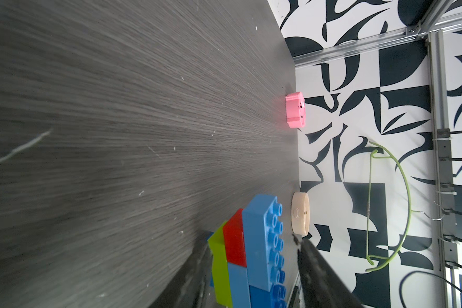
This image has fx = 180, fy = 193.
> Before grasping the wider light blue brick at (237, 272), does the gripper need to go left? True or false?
True.
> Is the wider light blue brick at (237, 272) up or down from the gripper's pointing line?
Down.
